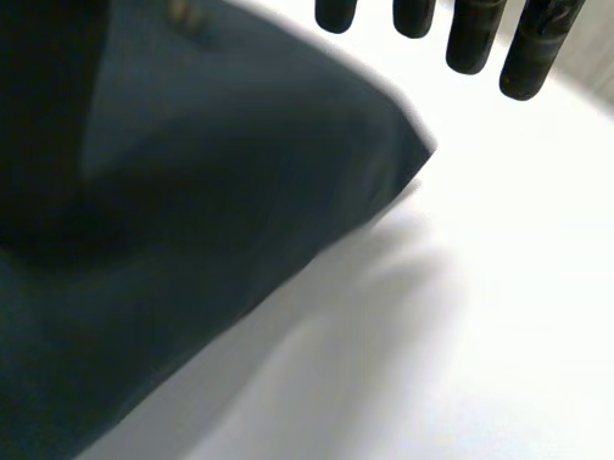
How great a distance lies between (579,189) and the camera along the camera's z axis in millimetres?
444

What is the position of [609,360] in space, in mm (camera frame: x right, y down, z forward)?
(215, 93, 338)

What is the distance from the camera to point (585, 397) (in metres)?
0.320

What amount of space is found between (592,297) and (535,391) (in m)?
0.102

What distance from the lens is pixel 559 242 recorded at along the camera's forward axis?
1.305ft

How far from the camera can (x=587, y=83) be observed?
588 mm

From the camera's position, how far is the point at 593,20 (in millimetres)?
564

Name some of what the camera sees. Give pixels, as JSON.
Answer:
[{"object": "shorts", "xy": [216, 150]}]

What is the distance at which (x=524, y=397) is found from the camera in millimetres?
317

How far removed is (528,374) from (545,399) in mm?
18

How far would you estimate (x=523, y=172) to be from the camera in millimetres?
441

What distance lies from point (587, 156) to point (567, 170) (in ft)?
0.150

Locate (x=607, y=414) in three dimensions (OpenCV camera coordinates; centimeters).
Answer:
(19.8, 12.1, 31.4)

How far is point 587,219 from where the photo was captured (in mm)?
421
